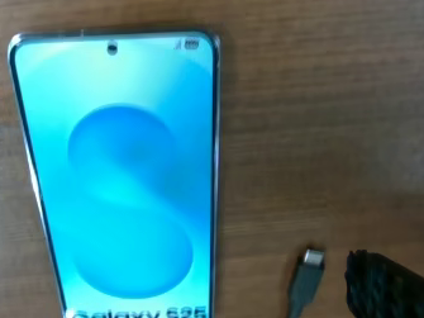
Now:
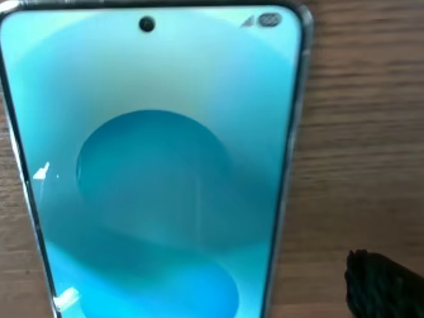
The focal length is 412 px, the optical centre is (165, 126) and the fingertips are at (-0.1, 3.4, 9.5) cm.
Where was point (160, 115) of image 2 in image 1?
[124, 110]
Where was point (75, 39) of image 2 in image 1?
[65, 60]
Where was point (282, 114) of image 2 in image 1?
[209, 108]
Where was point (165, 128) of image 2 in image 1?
[128, 119]
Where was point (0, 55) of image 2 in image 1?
[15, 72]
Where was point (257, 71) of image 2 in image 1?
[188, 79]
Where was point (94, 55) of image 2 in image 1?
[78, 70]
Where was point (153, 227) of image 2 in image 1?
[125, 193]
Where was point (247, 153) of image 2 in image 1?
[186, 136]
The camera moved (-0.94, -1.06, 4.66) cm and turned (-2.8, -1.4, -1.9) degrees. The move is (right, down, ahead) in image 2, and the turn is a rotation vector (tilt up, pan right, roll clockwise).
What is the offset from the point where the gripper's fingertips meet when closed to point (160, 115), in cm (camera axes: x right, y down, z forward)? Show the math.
Same point in image 1: (124, 110)
Lens distortion: small
Without the rotation = (124, 110) rotated by (2.8, 1.4, 1.9) degrees = (135, 89)
Shift in y = 89 - 115 = -26 px
Pixels from centre = 89 - 126 = -37 px
Depth = (focal length · move down - pixels from centre · move ahead) / shift = (412 · (-1.06) - (-37) · 4.66) / (-26) = (-436.72 - (-172.42)) / (-26) = -264.3 / (-26) = 10.2 cm
Right of the camera = (x - centre x) · depth / focal length = (160 - 165) · 10.2 / 412 = -0.1 cm
Down from the camera = (y - centre y) · depth / focal length = (115 - 126) · 10.2 / 412 = -0.3 cm
From the fingertips = (right, down, depth) - fingertips = (-0.1, -0.3, 10.2) - (-0.1, 3.4, 9.5) = (0.0, -3.7, 0.7) cm
Between the fingers? no
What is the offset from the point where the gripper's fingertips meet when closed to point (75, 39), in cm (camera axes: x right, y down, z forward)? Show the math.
Same point in image 1: (65, 60)
Lens distortion: small
Without the rotation = (65, 60) rotated by (2.8, 1.4, 1.9) degrees = (77, 36)
Shift in y = 36 - 39 = -3 px, too small to triangulate
Depth by eye ≈ 9.3 cm
Right of the camera = (x - centre x) · depth / focal length = (75 - 165) · 9.3 / 412 = -2.0 cm
Down from the camera = (y - centre y) · depth / focal length = (39 - 126) · 9.3 / 412 = -2.0 cm
From the fingertips = (right, down, depth) - fingertips = (-2.0, -2.0, 9.3) - (-0.1, 3.4, 9.5) = (-1.9, -5.4, -0.2) cm
Between the fingers? no
